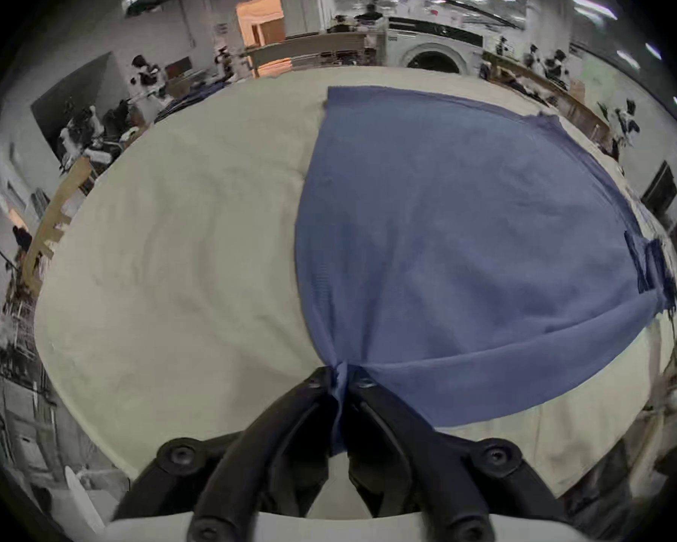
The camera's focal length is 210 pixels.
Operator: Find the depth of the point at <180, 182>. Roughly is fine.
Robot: 8 inches.
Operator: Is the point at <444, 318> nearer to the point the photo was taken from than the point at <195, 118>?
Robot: Yes.
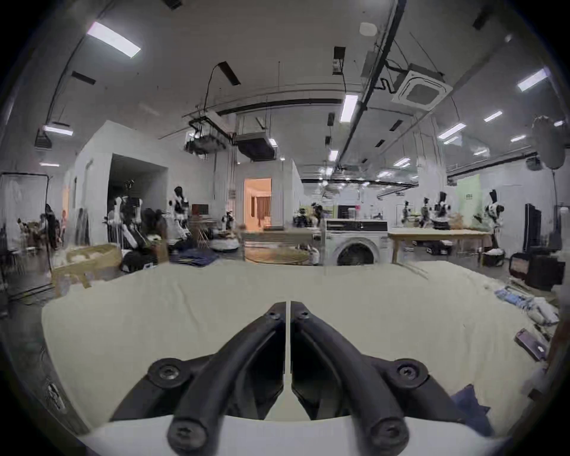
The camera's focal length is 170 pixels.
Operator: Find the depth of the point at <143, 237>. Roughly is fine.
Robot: 85 inches.
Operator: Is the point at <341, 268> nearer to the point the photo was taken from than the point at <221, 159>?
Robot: Yes.
